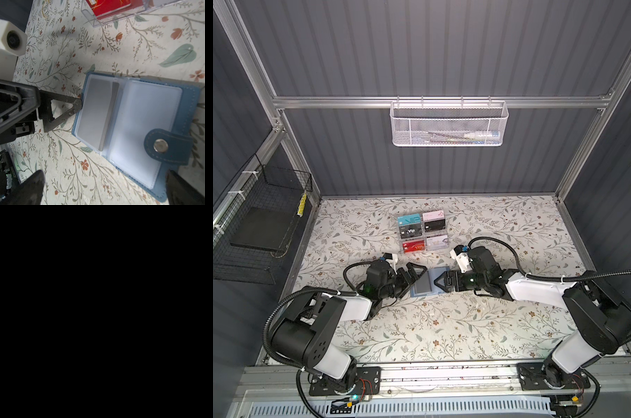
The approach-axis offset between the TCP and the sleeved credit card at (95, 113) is 9 centimeters.
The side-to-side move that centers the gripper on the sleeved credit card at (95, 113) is 1 centimeter to the left.
